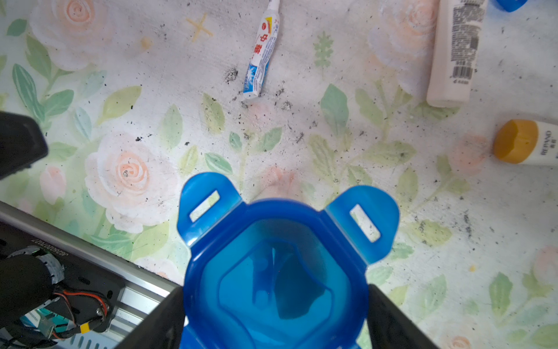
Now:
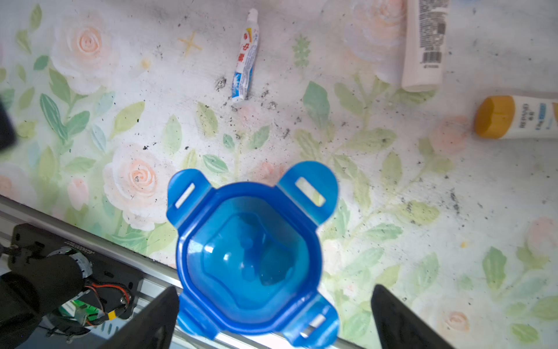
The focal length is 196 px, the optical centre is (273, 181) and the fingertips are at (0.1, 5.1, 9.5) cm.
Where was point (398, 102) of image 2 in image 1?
[420, 116]
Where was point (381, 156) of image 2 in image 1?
[398, 171]
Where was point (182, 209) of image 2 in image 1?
[200, 223]
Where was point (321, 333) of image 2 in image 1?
out of view
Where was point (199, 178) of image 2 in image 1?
[226, 187]
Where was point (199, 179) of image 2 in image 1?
[225, 189]
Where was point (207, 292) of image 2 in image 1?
[220, 329]
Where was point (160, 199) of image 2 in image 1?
[151, 199]
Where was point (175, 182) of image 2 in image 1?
[193, 188]
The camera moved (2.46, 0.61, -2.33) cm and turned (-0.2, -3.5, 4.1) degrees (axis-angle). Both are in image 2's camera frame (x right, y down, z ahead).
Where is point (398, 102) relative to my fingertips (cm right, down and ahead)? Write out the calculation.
Match in image 1: (420, 116)
Lens distortion: small
Corrected for the turn = (420, 116) rotated by (0.2, 3.5, -4.1) degrees = (434, 101)
Disparity in x = 434 - 398 = 36 px
Pixels from centre = 434 - 273 = 161 px
Depth = (focal length × move right - pixels from centre × move ahead) / disparity = (196 × 2.46 - 161 × (-2.33)) / 36 = (482.16 - (-375.13)) / 36 = 857.29 / 36 = 23.8 cm
Right of the camera ≈ 15.2 cm
Down from the camera ≈ -9.0 cm
From the fingertips = (right, down, depth) - fingertips = (15.2, -9.0, 23.8) - (0.1, 5.1, 9.5) = (15.1, -14.1, 14.3) cm
Between the fingers? no
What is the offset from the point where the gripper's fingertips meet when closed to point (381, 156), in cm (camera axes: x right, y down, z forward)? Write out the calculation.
Match in image 1: (398, 171)
Lens distortion: small
Corrected for the turn = (398, 171) rotated by (0.2, 3.5, -4.1) degrees = (414, 160)
Disparity in x = 414 - 381 = 33 px
Pixels from centre = 414 - 273 = 141 px
Depth = (focal length × move right - pixels from centre × move ahead) / disparity = (196 × 2.46 - 141 × (-2.33)) / 33 = (482.16 - (-328.53)) / 33 = 810.69 / 33 = 24.6 cm
Right of the camera = (x - centre x) × depth / focal length = (381 - 273) × 24.6 / 196 = 13.6 cm
Down from the camera = (y - centre y) × depth / focal length = (156 - 181) × 24.6 / 196 = -3.1 cm
From the fingertips = (right, down, depth) - fingertips = (13.6, -3.1, 24.6) - (0.1, 5.1, 9.5) = (13.5, -8.2, 15.1) cm
Between the fingers? no
